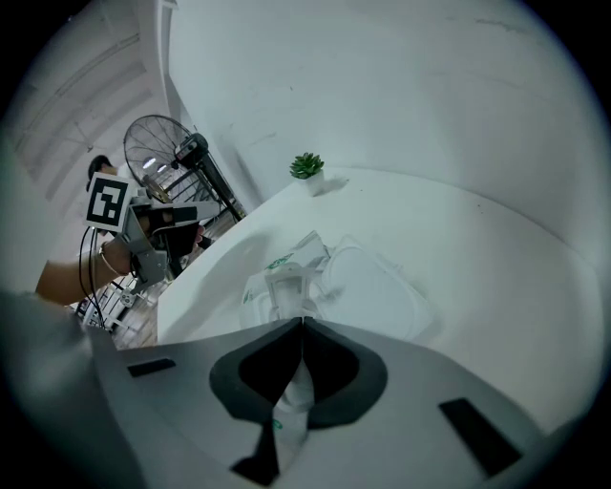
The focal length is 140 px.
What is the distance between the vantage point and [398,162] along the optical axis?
0.254 meters

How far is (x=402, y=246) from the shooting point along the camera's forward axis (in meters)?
0.164

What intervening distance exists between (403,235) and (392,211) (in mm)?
52

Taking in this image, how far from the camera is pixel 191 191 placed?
2.171 meters

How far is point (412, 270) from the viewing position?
14.2 centimetres

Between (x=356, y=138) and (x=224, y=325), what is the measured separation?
443 millimetres

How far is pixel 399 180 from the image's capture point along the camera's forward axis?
0.253 metres

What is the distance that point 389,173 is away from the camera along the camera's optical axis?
0.279m

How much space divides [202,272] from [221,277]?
0.071 m

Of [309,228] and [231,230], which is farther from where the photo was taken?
[231,230]

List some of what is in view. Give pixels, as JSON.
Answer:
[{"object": "white wet wipe", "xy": [284, 280]}]

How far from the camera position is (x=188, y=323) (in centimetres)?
18.0

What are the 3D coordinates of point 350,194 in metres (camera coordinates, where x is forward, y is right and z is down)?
(0.270, 0.090, -0.105)

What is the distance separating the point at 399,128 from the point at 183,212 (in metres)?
0.398

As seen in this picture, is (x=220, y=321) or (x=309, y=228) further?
(x=309, y=228)

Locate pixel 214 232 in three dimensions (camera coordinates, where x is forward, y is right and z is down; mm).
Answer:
(2158, -1519, -243)

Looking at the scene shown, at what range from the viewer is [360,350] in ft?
0.207

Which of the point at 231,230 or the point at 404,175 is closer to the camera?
the point at 404,175
